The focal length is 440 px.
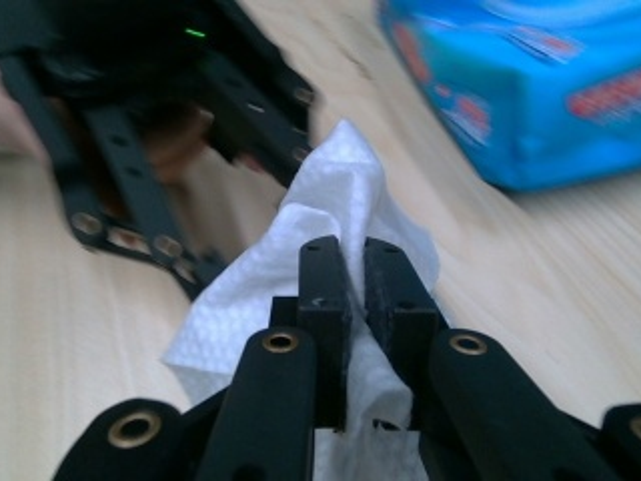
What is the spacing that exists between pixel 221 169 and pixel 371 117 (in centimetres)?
9.6

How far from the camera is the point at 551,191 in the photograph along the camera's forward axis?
224 millimetres

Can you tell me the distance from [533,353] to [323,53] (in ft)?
0.785

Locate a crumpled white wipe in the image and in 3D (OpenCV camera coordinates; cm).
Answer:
[321,227], at (0.0, -0.3, 11.2)

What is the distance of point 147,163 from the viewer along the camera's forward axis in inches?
4.95

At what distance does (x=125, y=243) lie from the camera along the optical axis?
0.412ft

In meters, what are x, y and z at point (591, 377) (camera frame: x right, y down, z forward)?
(0.103, 0.052, 0.168)

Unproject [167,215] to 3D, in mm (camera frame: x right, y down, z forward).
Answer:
(-45, -7, 125)

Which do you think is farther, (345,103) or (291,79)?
(345,103)

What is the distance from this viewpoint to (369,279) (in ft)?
0.299

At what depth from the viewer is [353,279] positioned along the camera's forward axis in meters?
0.097

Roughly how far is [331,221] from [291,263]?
0.057ft

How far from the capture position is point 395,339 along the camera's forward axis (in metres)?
0.074

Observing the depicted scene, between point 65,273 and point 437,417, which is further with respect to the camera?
point 65,273

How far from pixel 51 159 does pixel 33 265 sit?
0.121m

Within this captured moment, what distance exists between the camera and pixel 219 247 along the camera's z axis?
211 millimetres

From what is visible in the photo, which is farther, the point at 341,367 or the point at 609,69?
the point at 609,69

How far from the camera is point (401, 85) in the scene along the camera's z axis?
0.283 meters
